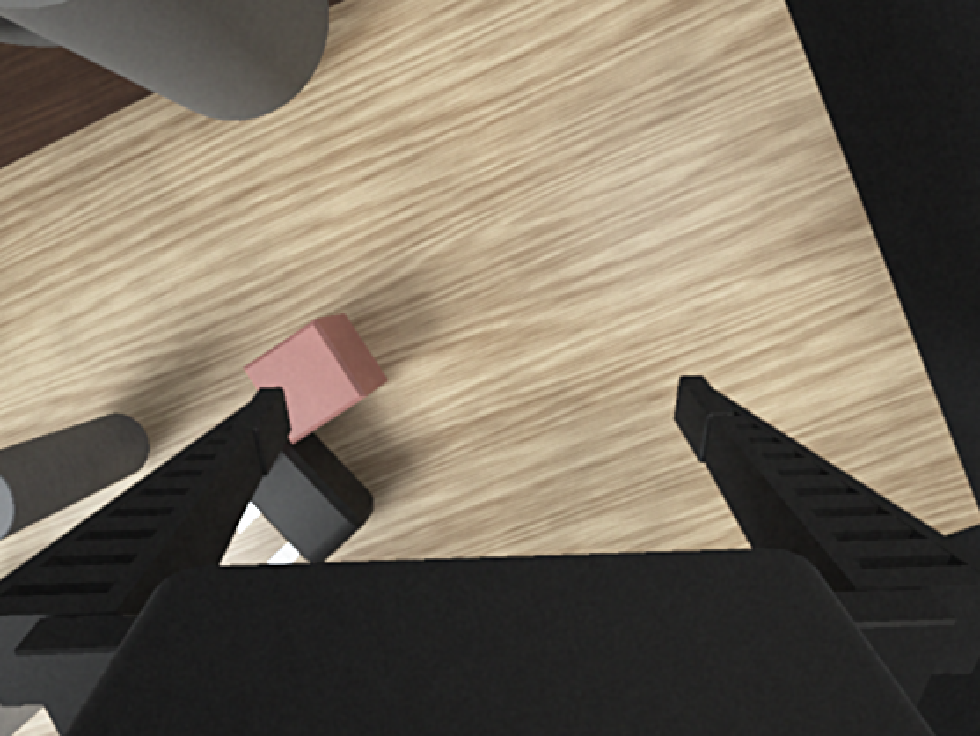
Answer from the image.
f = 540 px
[request] What's the distance from the claw tips to the mug?
a. 8 centimetres b. 13 centimetres
[reply] b.
[request] Give the two-axis move, ignoring depth, that centers the gripper on the plug.
a. right 6 centimetres, up 5 centimetres b. left 6 centimetres, down 5 centimetres c. right 6 centimetres, down 5 centimetres d. left 6 centimetres, up 5 centimetres
[reply] b.
[request] In gripper-forward terms, how far away is the block at (319, 372) from the tips? A rough figure will do.
[reply] 3 centimetres
[request] What distance along the pointing axis separates the jaws from the cylinder? A rough figure will do.
[reply] 1 centimetre
